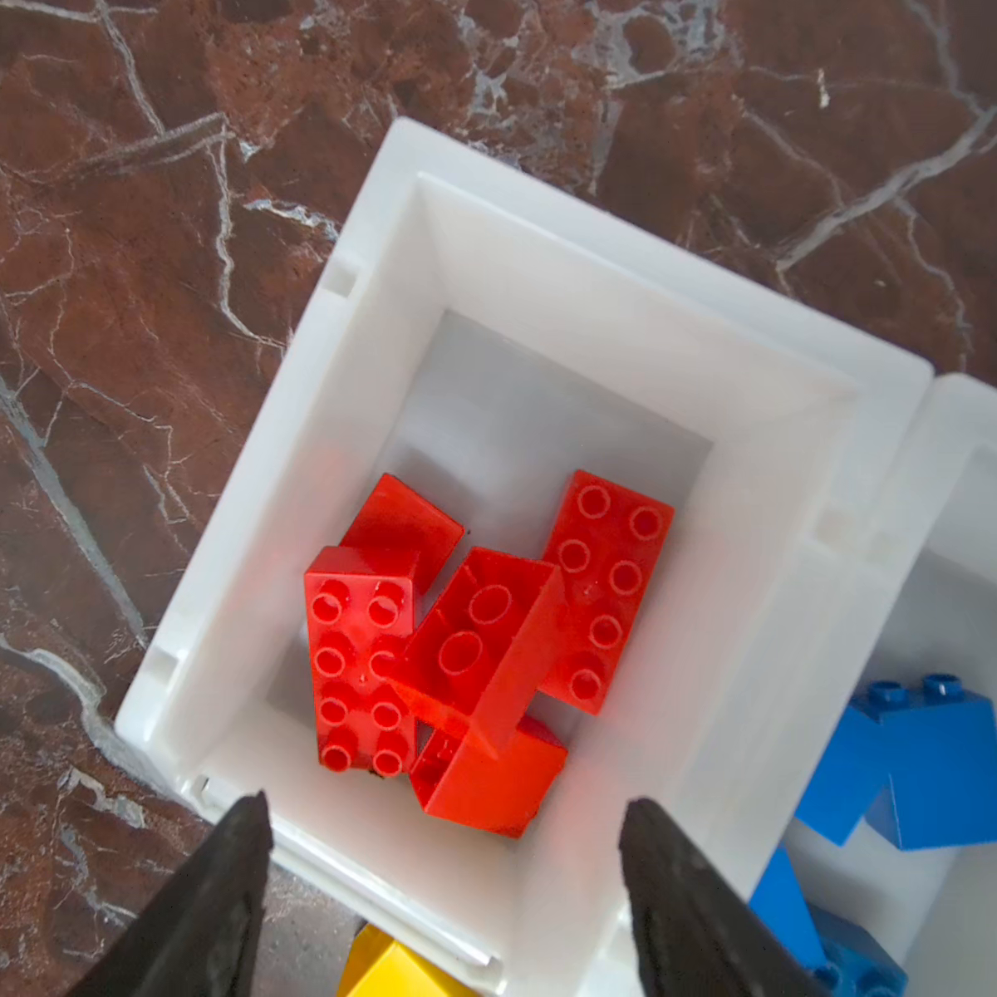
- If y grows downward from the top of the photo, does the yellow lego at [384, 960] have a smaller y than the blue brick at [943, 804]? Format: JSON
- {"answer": "no"}
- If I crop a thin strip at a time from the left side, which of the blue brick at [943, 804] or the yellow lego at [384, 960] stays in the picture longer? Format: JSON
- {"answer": "the blue brick"}
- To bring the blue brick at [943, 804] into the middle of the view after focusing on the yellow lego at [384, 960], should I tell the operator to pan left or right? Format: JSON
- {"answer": "right"}
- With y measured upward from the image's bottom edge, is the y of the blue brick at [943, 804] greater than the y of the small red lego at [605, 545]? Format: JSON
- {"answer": "no"}
